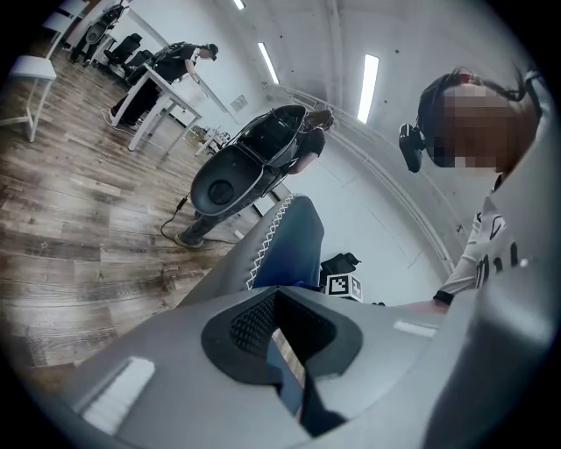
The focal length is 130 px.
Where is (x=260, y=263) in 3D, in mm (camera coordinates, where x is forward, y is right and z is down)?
(139, -16, 46)

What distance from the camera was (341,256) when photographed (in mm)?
2458

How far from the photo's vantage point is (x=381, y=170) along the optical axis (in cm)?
228.1

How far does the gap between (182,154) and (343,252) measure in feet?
12.724

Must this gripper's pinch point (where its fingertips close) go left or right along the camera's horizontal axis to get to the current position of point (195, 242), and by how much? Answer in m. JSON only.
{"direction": "left", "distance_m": 0.666}

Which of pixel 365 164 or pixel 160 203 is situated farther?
pixel 365 164

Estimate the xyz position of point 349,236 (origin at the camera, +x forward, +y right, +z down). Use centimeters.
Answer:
(280.9, 169.7, 34.5)

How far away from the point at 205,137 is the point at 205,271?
16.103 ft

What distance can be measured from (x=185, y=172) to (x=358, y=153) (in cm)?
349.2

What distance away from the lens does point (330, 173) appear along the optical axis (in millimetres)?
3203

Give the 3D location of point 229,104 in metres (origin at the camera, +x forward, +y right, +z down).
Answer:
(3.660, -1.653, -4.164)

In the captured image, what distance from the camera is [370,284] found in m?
2.461

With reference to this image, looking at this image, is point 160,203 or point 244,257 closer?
point 244,257

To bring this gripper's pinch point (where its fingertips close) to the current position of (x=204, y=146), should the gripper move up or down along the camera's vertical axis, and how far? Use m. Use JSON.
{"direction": "up", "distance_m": 1.739}

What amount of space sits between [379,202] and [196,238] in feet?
11.977

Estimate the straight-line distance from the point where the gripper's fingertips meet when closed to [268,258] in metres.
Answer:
0.045

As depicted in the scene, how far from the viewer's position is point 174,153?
5.734 feet

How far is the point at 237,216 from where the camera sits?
2.314 meters

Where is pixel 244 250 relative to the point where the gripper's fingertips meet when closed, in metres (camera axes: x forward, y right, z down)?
(0.036, -0.044, -0.020)

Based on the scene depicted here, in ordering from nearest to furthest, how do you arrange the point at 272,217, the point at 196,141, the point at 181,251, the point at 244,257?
the point at 244,257 < the point at 272,217 < the point at 181,251 < the point at 196,141

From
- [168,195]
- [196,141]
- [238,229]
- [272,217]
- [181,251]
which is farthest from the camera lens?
[196,141]

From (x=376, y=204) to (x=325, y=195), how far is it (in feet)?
4.196

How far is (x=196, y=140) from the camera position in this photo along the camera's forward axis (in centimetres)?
358.2

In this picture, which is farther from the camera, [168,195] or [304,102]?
[304,102]

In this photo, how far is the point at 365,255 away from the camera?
103.28 inches

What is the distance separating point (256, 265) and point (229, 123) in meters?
5.946

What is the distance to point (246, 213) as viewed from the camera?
9.281 ft
